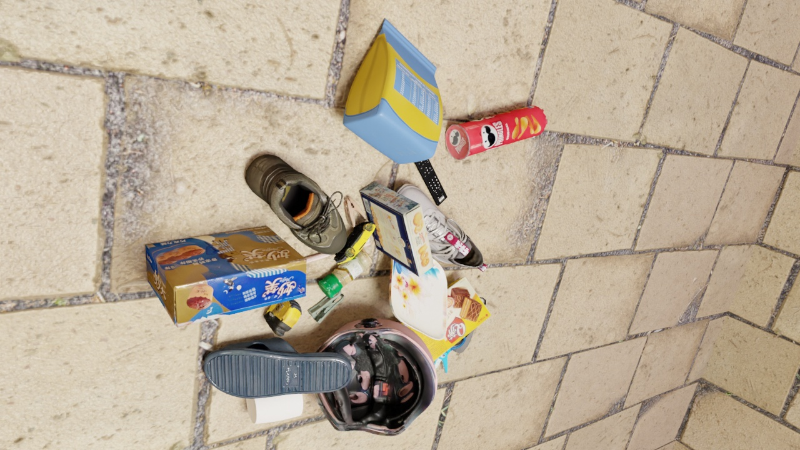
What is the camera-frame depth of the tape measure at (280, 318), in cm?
104.4
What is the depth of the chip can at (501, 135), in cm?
120.5
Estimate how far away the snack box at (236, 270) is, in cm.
89.6
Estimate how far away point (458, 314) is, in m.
1.244
